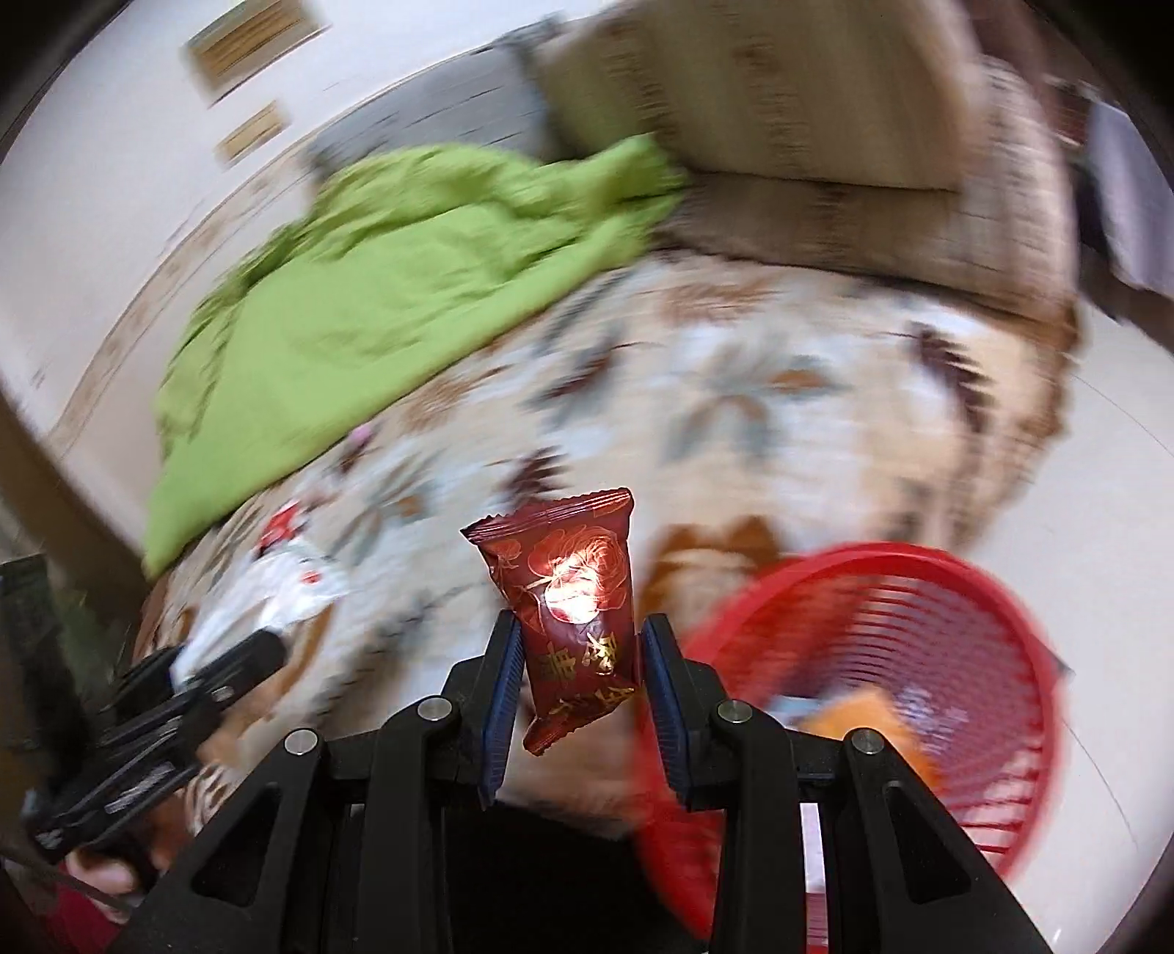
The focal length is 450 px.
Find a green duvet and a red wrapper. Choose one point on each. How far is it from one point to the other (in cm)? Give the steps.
Green duvet: at (422, 253), depth ≈ 66.4 cm
Red wrapper: at (556, 558), depth ≈ 11.9 cm
Gap in the image plane ≈ 53.0 cm
Depth gap = 66.4 − 11.9 = 54.5 cm
Straight-line distance = √(gap in the image plane² + depth gap²) = √(53.0² + 54.5²) = 76.0 cm
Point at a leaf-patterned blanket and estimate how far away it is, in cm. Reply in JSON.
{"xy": [772, 412], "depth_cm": 30.2}
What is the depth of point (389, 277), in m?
0.663
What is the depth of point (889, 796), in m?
0.051
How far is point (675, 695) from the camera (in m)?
0.083
